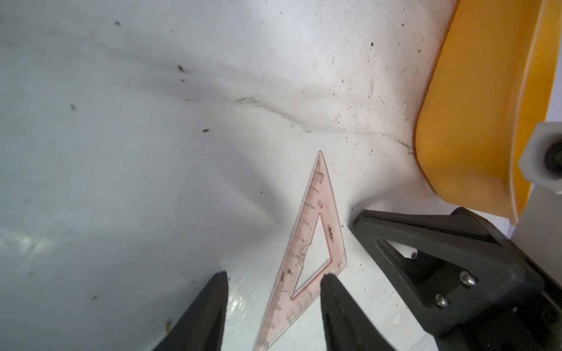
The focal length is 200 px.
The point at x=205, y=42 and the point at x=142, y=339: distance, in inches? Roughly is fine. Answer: 5 in
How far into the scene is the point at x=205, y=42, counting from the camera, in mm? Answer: 82 mm
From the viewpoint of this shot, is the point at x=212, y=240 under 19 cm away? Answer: Yes
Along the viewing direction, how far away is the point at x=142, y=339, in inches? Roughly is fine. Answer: 3 in
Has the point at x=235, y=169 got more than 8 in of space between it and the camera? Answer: No
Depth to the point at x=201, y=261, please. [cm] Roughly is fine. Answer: 9 cm
